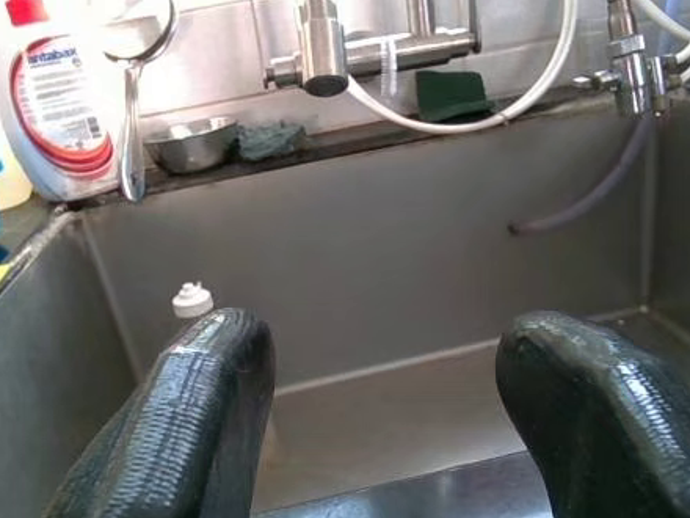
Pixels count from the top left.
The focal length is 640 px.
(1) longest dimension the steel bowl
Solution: 7.2 centimetres
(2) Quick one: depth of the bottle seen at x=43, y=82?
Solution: 47.7 centimetres
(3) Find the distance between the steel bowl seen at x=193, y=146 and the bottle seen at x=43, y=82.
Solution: 11.8 centimetres
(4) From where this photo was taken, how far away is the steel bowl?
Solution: 51.4 centimetres
